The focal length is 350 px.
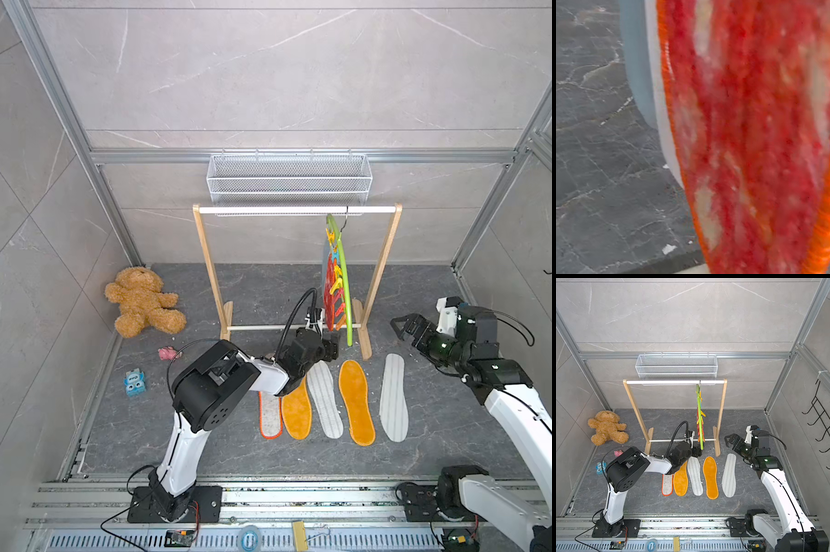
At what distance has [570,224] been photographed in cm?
19.0

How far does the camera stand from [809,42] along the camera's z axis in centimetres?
6.2

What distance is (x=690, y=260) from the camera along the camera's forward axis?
18.1 centimetres

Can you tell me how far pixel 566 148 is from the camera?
8.81 inches

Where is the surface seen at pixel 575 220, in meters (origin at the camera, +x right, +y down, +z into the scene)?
(-0.057, 0.041, 0.192)

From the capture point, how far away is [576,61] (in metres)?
0.280

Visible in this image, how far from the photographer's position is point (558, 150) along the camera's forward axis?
0.727ft

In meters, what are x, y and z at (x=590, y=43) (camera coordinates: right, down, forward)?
(-0.072, -0.063, 0.299)

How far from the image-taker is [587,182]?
0.685 feet

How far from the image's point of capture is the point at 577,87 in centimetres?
26.1

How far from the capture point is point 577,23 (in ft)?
1.027

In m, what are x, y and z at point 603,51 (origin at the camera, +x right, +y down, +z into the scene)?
(-0.062, -0.056, 0.293)
